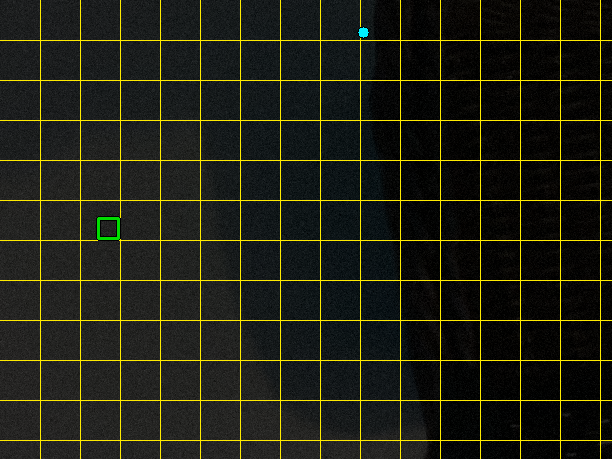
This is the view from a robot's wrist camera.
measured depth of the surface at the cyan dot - 161 mm
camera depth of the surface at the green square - 150 mm
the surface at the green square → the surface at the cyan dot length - 71 mm
